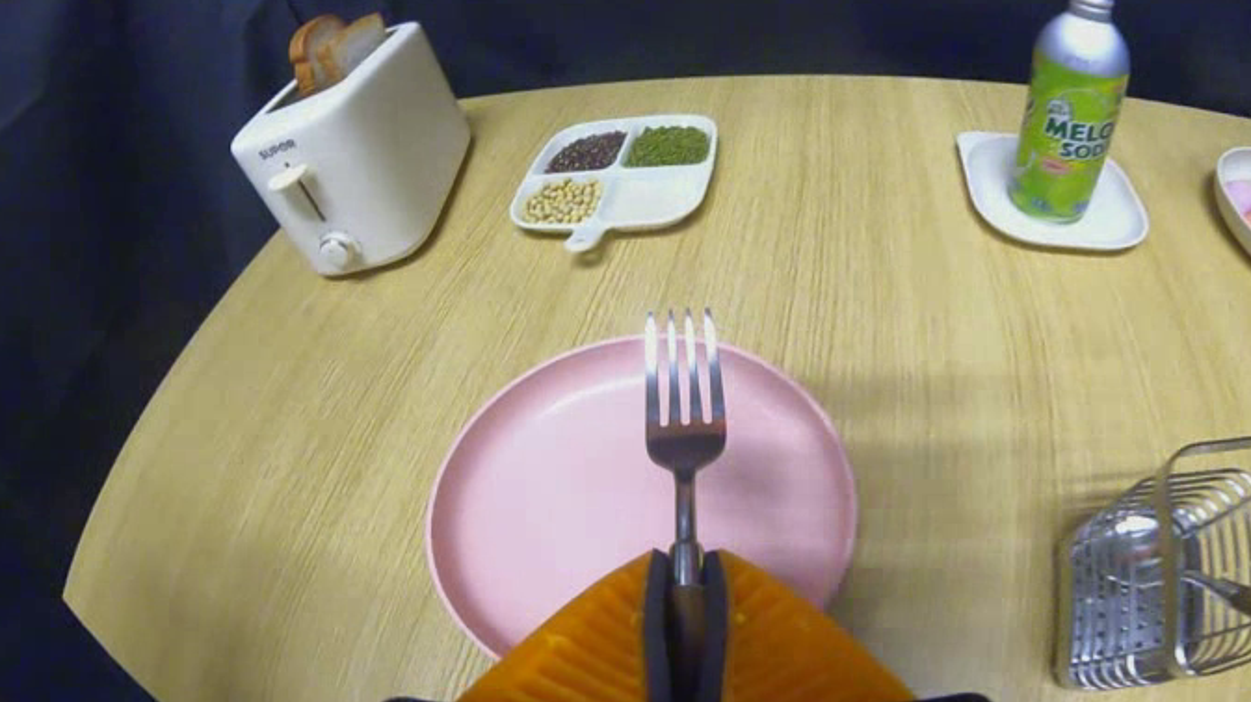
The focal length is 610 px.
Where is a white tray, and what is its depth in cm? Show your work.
Pixel: (619, 171)
Opposite edges: (510, 206), (716, 154)
Apparent span = sqrt((716 - 510)^2 + (206 - 154)^2) = 212 px
Real span: about 16.6 cm
Depth = focal length * real span / apparent span = 610 * 16.6 / 212 = 47.8 cm
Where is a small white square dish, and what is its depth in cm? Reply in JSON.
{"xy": [1112, 220], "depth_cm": 34.5}
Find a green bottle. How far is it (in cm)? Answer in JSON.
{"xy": [1071, 104], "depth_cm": 28.1}
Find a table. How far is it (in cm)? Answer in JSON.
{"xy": [898, 305], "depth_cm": 33.9}
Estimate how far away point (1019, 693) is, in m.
0.171
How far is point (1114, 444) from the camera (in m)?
0.245
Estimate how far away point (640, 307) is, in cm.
37.2
